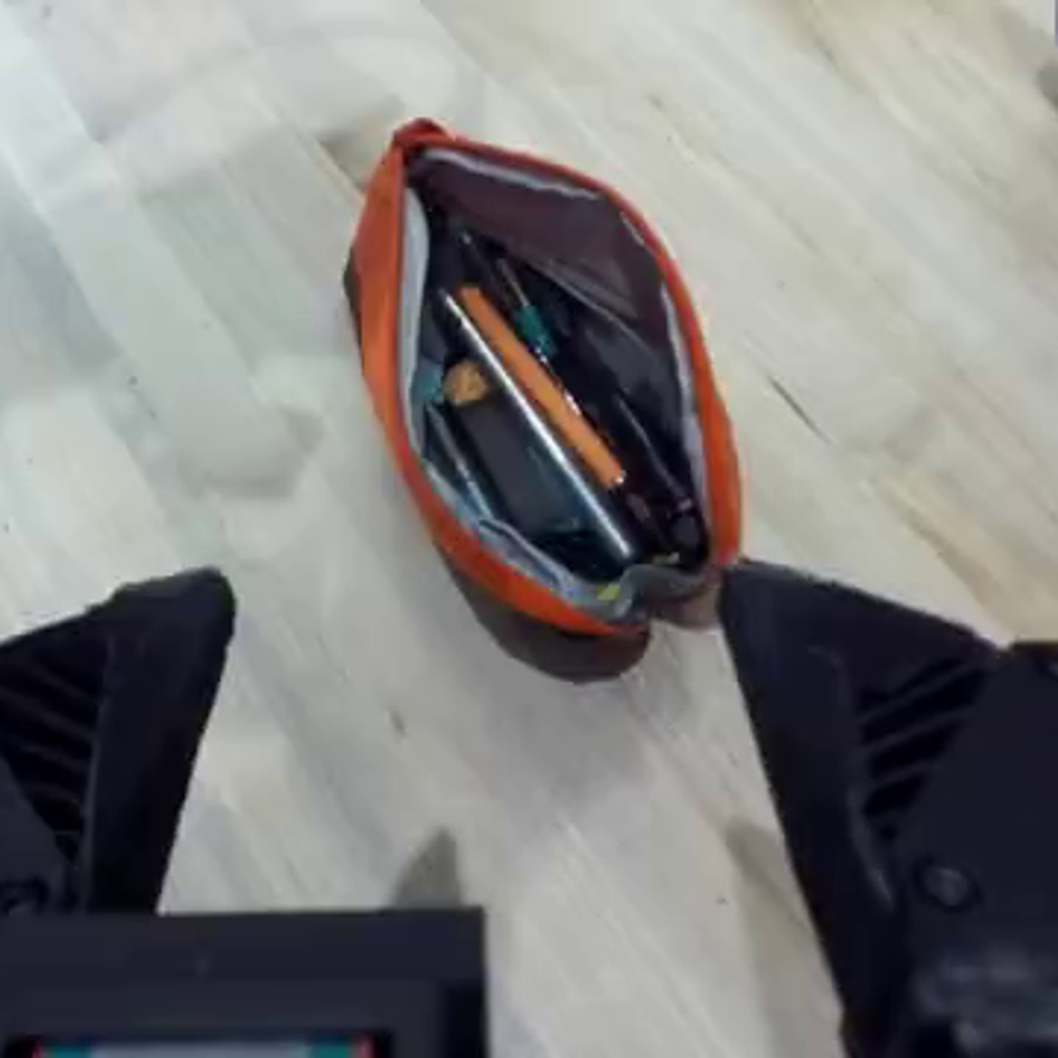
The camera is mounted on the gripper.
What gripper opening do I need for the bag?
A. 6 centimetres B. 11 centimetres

B

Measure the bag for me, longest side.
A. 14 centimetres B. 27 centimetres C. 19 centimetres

C

